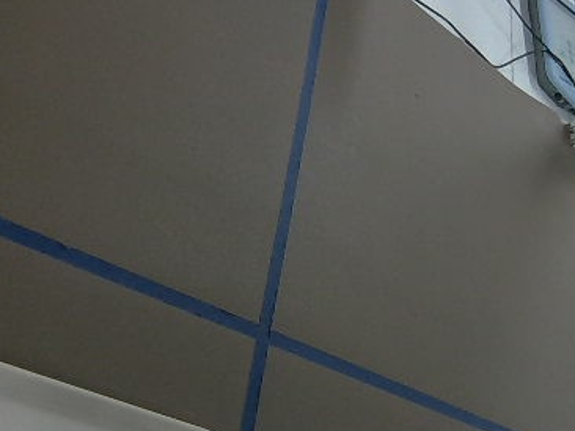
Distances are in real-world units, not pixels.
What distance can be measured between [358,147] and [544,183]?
27.8 cm

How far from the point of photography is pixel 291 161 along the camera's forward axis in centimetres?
54.0

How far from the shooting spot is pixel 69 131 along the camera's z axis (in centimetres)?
43.8

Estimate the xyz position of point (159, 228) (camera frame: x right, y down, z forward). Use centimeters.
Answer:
(-7.6, 0.8, 45.0)

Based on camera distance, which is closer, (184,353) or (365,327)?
(184,353)

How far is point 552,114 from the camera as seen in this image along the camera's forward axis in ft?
2.720

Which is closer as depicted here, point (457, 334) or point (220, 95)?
point (220, 95)

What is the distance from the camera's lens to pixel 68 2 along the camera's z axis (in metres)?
0.470

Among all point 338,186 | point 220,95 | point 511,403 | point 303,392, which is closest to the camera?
point 303,392

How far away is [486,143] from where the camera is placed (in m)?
0.719

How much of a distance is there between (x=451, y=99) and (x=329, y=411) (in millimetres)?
358

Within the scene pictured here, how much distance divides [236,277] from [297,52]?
20.9 cm

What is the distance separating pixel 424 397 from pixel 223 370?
0.176m

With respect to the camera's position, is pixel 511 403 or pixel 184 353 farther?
pixel 511 403

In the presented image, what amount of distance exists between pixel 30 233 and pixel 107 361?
0.079m

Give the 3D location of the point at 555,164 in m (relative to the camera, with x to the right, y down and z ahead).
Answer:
(0.300, -0.058, 0.796)

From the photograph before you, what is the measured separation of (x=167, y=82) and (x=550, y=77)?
72.8 centimetres

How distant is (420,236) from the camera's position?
0.602m

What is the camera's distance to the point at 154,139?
0.472 m

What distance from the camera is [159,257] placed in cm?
44.3

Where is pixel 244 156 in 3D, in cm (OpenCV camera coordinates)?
(-2.9, -4.1, 51.3)

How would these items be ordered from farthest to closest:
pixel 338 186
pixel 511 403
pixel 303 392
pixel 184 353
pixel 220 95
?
pixel 511 403 > pixel 338 186 > pixel 220 95 > pixel 303 392 > pixel 184 353

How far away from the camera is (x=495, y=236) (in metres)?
0.672
